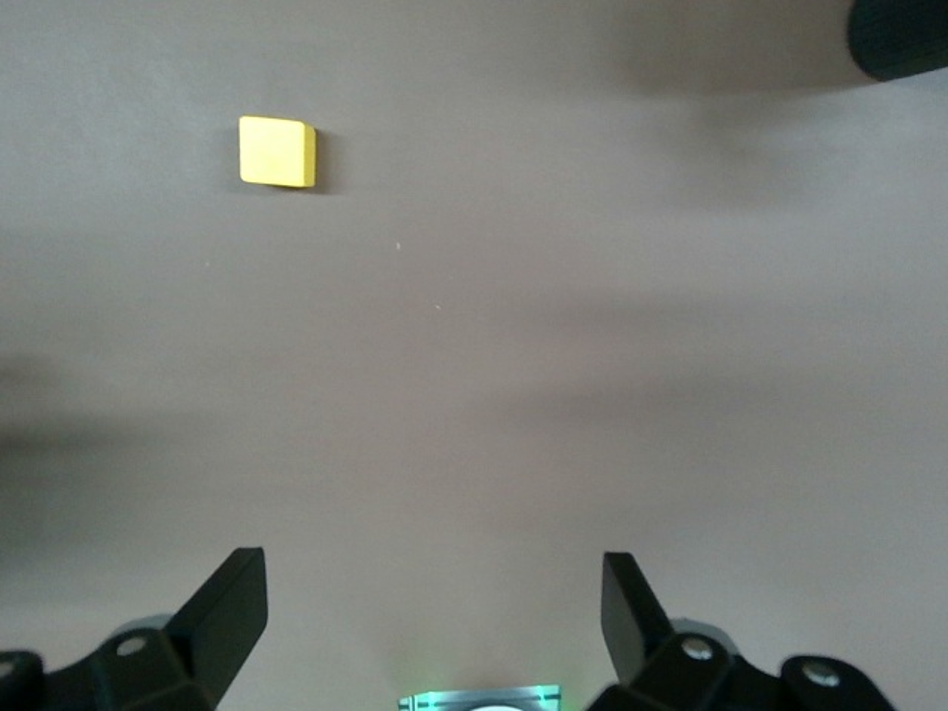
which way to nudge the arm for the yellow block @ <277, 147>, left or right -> left
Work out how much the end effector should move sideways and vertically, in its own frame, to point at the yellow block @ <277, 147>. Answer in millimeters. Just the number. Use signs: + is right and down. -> -144, -191
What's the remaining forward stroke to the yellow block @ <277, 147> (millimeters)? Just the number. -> 311
